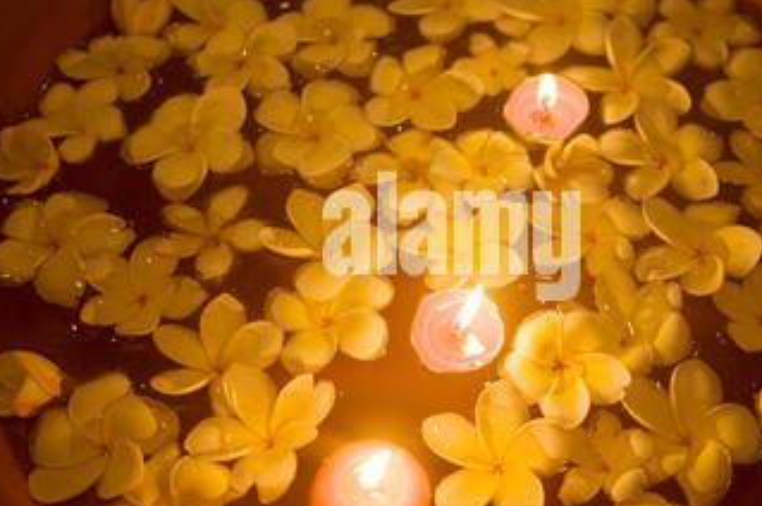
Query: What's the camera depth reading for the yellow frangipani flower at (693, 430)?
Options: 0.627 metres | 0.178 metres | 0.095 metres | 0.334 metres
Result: 0.627 metres
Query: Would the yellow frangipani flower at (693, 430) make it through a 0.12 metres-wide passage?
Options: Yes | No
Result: Yes
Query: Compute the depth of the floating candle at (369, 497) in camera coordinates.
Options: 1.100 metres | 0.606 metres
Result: 0.606 metres
